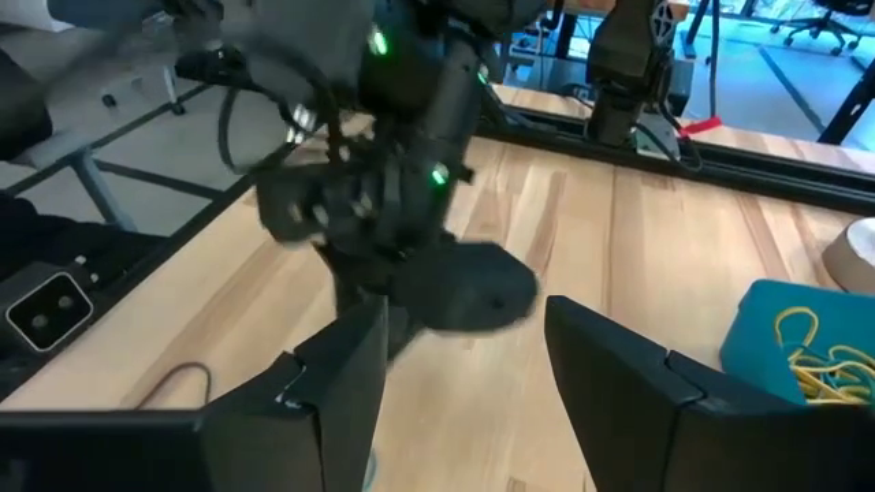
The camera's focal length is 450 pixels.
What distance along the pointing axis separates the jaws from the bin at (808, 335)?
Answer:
Roughly 7.2 inches
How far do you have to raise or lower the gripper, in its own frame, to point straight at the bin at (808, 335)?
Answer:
Down by 4.8 inches
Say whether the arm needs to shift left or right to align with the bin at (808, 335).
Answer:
Right
